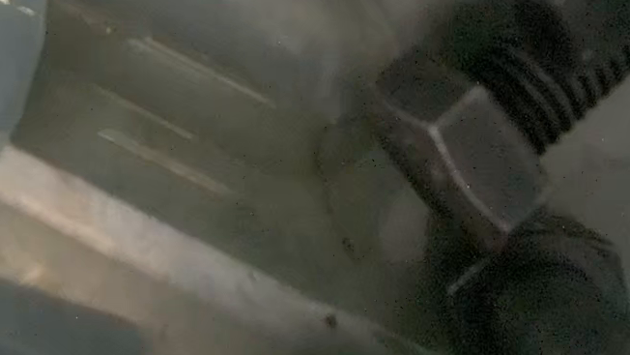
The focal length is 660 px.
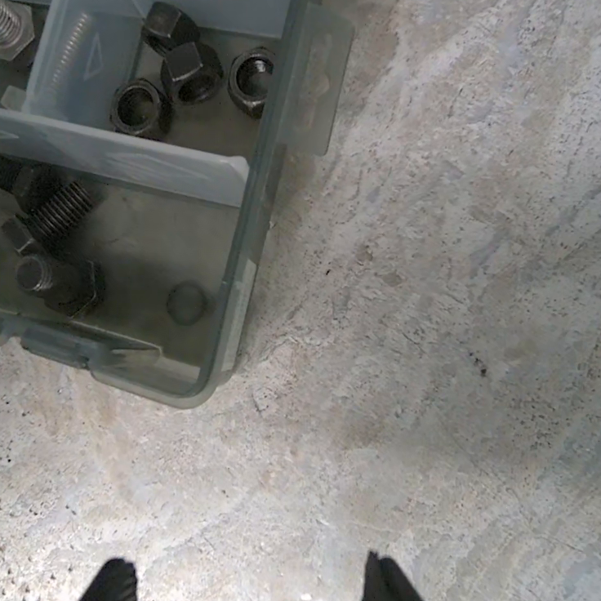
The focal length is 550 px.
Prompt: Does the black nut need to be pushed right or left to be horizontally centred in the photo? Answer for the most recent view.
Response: right

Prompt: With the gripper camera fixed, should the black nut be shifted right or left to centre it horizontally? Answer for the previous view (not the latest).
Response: left

